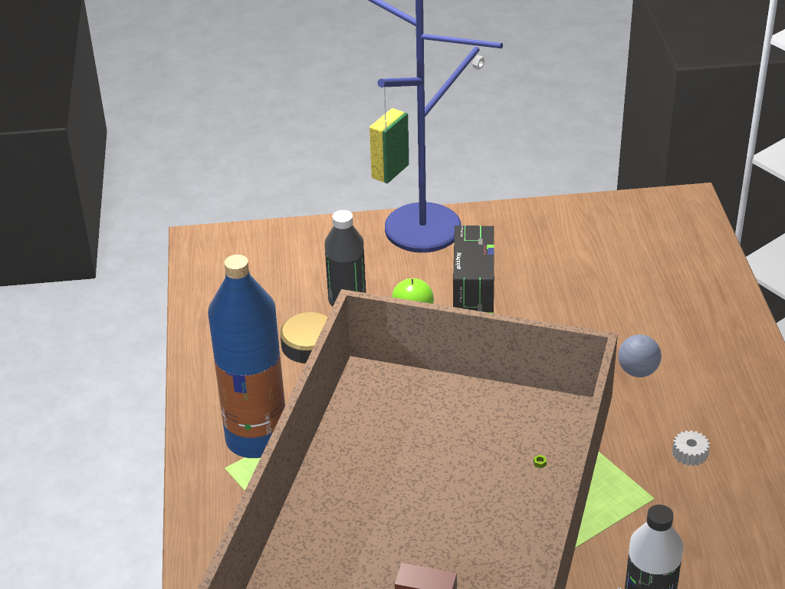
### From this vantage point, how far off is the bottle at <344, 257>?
226cm

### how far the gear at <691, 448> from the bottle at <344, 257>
58cm

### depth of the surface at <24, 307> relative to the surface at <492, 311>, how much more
141cm

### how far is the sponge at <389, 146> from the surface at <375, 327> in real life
29cm

